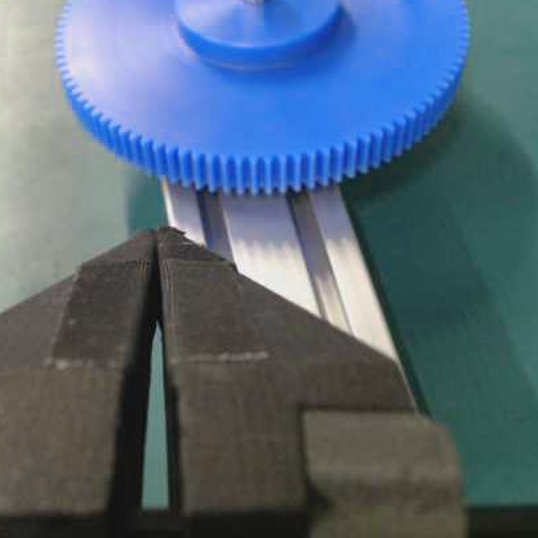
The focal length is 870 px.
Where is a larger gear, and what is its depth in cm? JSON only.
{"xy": [295, 91], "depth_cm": 29.9}
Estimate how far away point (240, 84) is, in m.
0.30
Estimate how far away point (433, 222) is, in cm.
32.3
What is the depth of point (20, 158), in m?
0.37
